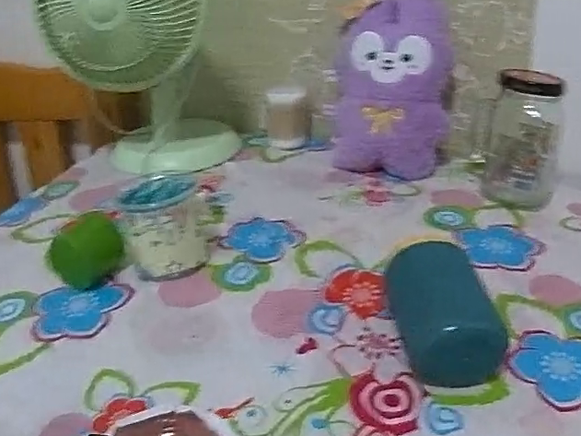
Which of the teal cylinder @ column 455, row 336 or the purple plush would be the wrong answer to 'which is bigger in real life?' The teal cylinder
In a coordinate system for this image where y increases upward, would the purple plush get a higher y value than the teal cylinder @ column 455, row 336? Yes
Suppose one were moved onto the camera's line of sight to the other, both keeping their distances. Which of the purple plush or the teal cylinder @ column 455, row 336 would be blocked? The purple plush
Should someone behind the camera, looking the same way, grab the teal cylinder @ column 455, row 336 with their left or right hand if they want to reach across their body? Left
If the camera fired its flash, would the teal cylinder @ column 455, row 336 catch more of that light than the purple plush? Yes
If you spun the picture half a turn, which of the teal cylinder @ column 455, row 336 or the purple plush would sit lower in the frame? The purple plush
